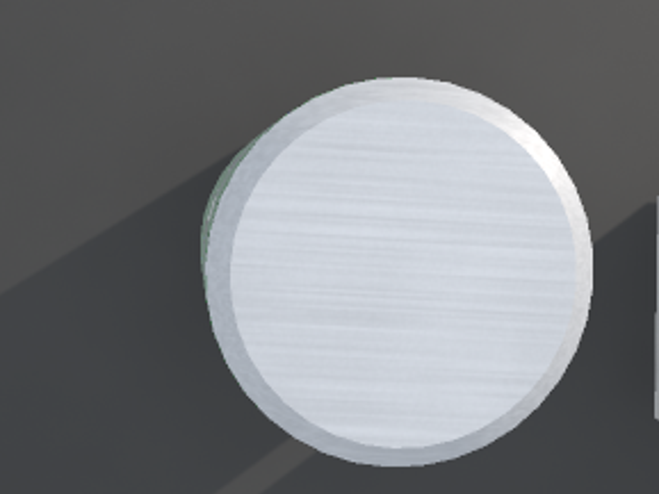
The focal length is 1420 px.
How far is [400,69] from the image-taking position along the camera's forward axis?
35.7 cm

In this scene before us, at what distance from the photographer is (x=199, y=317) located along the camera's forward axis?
13.97 inches

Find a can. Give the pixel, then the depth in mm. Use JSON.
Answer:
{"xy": [397, 272], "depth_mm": 236}

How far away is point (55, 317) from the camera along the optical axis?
1.152ft

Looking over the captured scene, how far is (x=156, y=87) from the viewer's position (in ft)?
1.153

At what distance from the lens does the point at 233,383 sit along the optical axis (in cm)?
35.6

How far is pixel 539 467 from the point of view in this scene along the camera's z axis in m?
0.365

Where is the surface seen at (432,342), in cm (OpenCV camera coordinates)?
(1.7, 1.6, 23.7)

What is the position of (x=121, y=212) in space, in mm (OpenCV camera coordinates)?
(-52, -9, 352)

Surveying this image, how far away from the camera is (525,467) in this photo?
365 millimetres

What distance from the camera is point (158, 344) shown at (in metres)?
0.354
